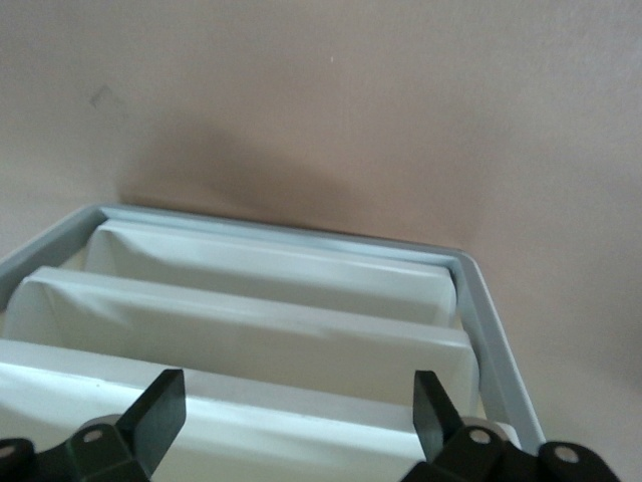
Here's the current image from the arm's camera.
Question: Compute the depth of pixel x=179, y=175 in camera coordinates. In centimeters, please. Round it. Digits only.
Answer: 28

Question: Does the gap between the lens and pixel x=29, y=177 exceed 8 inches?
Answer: yes

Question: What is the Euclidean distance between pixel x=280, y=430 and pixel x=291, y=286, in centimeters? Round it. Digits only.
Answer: 13

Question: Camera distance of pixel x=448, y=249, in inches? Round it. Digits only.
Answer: 11

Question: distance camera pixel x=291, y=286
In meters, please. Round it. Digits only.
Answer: 0.28

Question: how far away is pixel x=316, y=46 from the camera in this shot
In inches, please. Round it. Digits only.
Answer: 9

